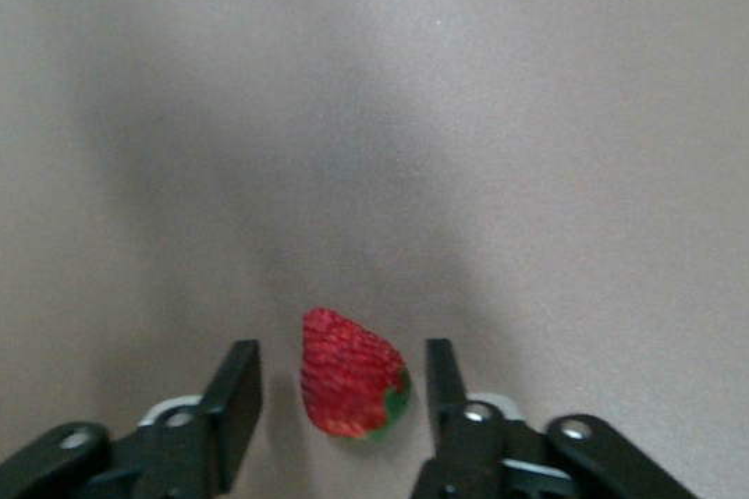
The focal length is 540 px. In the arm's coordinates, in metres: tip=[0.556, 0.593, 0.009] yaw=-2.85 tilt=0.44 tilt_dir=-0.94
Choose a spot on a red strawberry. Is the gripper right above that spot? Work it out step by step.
Red strawberry: at (354, 375)
Where the gripper would land: (342, 368)
Error right in the image ≈ 0.005 m
Error up in the image ≈ -0.001 m
Image right, in the arm's axes = (cos(yaw), sin(yaw)) = (cos(-2.85), sin(-2.85)) = (-0.958, -0.287)
Image up, in the arm's axes = (-sin(yaw), cos(yaw)) = (0.287, -0.958)
Move = error right * image right + error up * image up = 0.005 * (-0.958, -0.287) + (-0.001) * (0.287, -0.958) = (-0.005, 0.000) m
Goal = tip + move = (0.556, 0.593) + (-0.005, 0.000) = (0.551, 0.593) m
Distance to move = sqrt((-0.005)^2 + 0.000^2) = 0.005 m
Lined up (within 0.02 m)? 0.005 < 0.02, so yes
